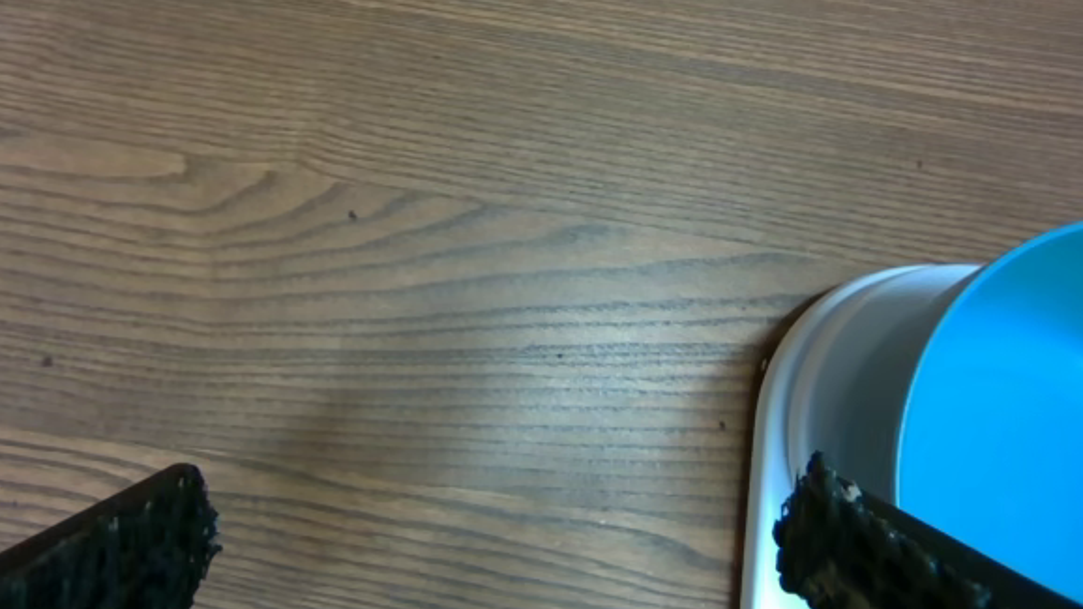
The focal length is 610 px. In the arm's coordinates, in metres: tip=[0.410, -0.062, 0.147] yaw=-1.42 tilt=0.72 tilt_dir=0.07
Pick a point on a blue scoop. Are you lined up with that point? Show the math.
Blue scoop: pixel (1003, 463)
Going straight down, the gripper lands at: (480, 471)
Offset right in the picture ≈ 0.182 m
Offset up in the picture ≈ 0.006 m
Picture right, in the arm's axes = (cos(yaw), sin(yaw)) = (cos(-1.42), sin(-1.42)) = (0.150, -0.989)
Picture up, in the arm's axes = (-sin(yaw), cos(yaw)) = (0.989, 0.150)
Move = offset right * picture right + offset up * picture up = 0.182 * (0.150, -0.989) + 0.006 * (0.989, 0.150) = (0.033, -0.179) m
Goal = tip + move = (0.410, -0.062) + (0.033, -0.179) = (0.443, -0.241) m
Distance to move = sqrt(0.033^2 + (-0.179)^2) = 0.182 m
Lined up (within 0.02 m)? 0.182 >= 0.02, so no
